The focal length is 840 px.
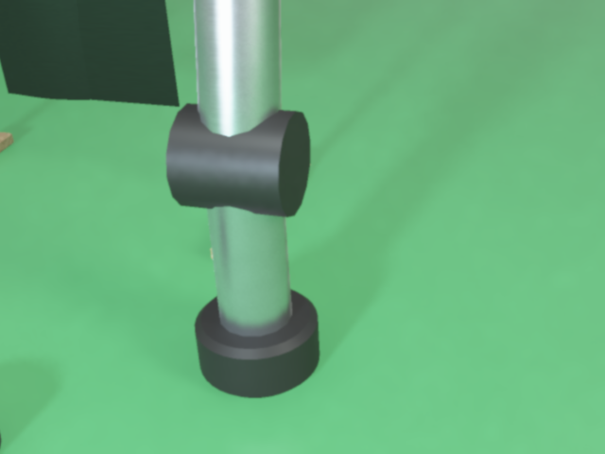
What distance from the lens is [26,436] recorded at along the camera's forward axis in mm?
453

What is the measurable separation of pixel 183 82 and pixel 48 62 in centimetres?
27.2

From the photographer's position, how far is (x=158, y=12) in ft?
2.015

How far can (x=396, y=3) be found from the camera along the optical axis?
1157 mm

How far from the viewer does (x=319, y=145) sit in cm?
76.2

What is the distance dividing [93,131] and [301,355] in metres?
0.437

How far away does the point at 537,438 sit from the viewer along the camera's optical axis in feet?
1.420

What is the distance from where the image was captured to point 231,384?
1.522 feet

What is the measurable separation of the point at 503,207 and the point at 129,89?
305 millimetres

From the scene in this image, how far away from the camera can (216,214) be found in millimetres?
429

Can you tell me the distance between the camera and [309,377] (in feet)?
1.585

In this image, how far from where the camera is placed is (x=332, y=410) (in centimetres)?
45.9

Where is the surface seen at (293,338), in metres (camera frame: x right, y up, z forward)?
(-0.005, -0.061, 0.460)

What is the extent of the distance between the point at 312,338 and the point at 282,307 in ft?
0.083

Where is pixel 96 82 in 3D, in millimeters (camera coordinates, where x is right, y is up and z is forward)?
(-163, 114, 662)

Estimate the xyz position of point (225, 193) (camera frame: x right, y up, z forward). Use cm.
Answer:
(-3.8, 1.7, 41.3)

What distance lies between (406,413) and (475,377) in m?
0.051
